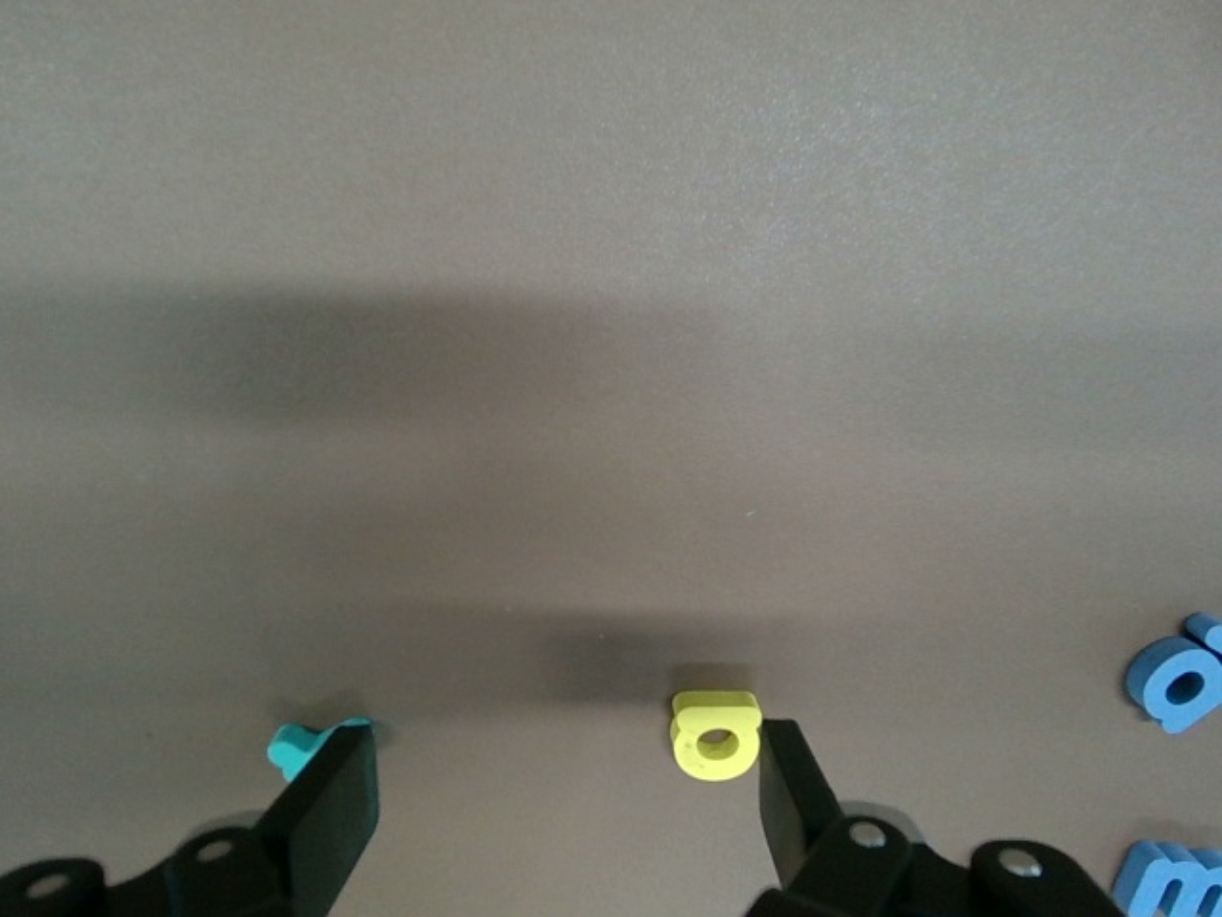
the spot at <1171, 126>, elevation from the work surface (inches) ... 0
